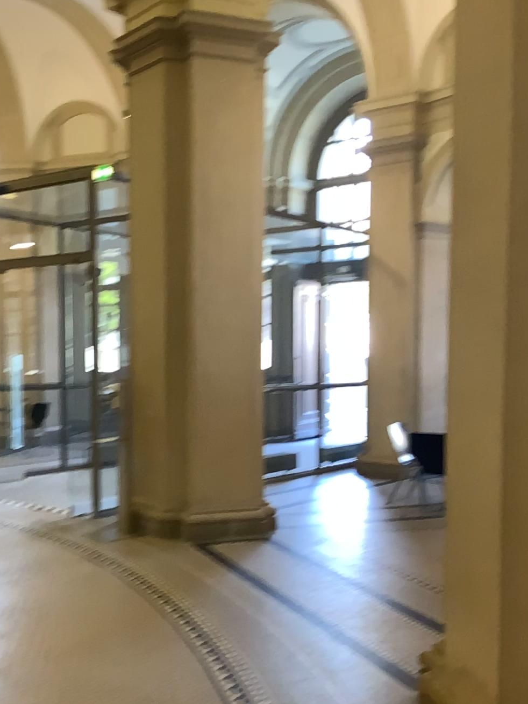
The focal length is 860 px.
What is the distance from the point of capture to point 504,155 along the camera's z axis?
302 centimetres

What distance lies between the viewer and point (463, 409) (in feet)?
10.7

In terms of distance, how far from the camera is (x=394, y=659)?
4.24 metres

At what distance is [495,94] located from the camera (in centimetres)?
305

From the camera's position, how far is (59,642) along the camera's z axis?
4412 millimetres

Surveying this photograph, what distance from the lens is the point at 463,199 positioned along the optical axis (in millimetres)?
3225

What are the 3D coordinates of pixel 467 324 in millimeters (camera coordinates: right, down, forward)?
(754, -101, 3214)

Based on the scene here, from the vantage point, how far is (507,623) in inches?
118

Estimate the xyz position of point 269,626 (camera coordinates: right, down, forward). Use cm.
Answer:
(3, 153, 470)

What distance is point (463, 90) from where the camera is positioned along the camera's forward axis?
3223mm

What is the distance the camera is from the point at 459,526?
3257 millimetres

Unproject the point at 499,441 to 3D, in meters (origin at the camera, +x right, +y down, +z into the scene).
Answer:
(0.83, 0.32, 3.03)
